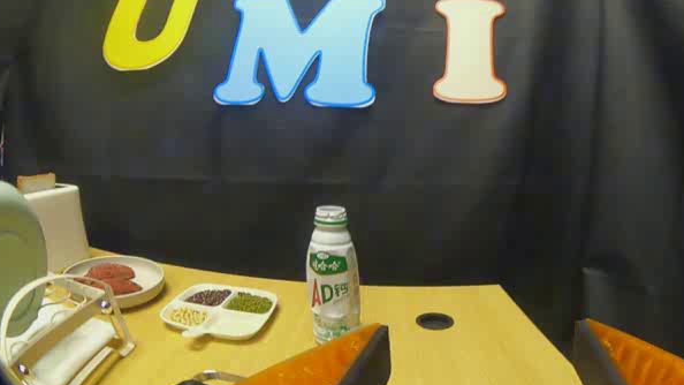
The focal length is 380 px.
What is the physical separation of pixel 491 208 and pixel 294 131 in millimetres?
456

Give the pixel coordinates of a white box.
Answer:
(55, 217)

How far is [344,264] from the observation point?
1.416 ft

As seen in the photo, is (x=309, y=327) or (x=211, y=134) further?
(x=211, y=134)

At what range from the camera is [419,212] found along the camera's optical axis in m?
0.77

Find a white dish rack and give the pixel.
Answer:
(58, 340)

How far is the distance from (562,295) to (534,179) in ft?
1.04

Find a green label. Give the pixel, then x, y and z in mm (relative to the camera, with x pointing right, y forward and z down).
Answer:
(331, 276), at (-17, 425, 107)

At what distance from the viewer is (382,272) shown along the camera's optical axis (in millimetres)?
772

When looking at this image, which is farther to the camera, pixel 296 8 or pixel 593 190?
pixel 296 8

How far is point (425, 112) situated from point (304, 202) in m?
0.33

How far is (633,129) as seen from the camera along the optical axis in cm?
57.2

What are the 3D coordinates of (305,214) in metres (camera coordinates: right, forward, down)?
(-0.076, 0.775, 0.052)

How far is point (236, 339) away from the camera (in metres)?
0.42

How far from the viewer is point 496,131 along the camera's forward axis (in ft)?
2.48

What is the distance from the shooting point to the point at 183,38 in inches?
30.19

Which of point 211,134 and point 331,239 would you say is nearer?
point 331,239

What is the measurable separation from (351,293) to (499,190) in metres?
0.48

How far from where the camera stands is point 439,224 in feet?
2.52

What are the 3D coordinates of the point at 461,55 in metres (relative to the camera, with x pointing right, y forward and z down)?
(0.248, 0.768, -0.355)
